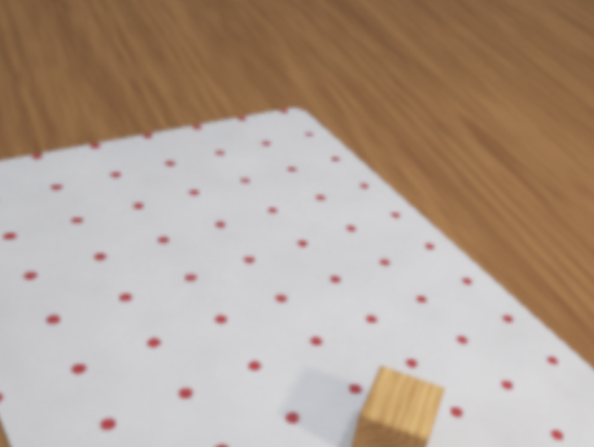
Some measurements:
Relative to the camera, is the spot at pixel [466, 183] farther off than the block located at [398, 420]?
Yes.
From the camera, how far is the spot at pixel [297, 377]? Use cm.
29.0
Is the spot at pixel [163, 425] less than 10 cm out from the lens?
No.
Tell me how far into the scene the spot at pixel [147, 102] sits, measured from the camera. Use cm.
47.9
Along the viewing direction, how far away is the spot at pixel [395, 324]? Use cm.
32.2
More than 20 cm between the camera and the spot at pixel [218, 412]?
Yes.
